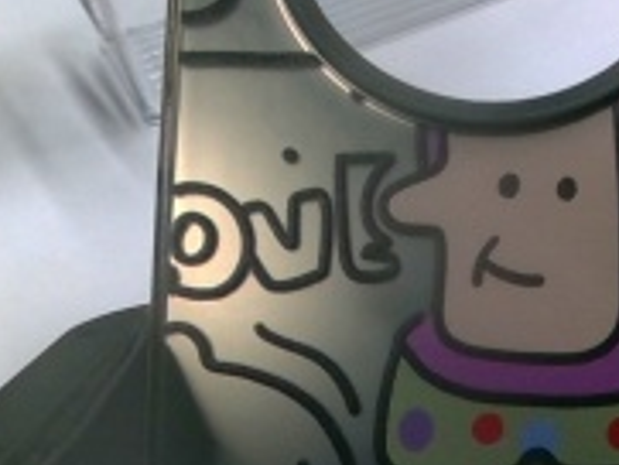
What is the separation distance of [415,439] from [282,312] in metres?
0.019

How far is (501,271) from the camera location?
73 millimetres

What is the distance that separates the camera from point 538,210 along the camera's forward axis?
2.90 inches

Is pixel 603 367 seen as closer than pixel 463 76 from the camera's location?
Yes

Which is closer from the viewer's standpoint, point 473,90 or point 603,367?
point 603,367

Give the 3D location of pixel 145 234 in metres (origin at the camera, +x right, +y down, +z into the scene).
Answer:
(-0.056, 0.001, 0.269)

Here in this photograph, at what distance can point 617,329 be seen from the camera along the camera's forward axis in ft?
0.233

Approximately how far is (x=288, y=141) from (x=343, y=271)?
1.5cm

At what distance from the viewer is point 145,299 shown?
24.3 cm

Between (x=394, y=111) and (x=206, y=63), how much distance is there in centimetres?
2.0

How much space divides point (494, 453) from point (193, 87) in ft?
0.159

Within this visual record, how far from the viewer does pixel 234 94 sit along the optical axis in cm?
8.0

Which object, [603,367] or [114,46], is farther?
[114,46]

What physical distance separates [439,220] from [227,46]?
0.094ft

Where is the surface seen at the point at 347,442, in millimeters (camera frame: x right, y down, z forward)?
(4, 21, 74)

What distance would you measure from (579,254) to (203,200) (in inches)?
1.52

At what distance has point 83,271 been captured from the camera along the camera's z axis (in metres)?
0.261

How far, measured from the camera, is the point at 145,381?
3.26 inches

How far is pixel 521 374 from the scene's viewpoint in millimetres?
72

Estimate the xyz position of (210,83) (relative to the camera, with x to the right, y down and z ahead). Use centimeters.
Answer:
(-1.0, -1.5, 8.0)

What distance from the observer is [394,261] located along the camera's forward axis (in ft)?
0.247
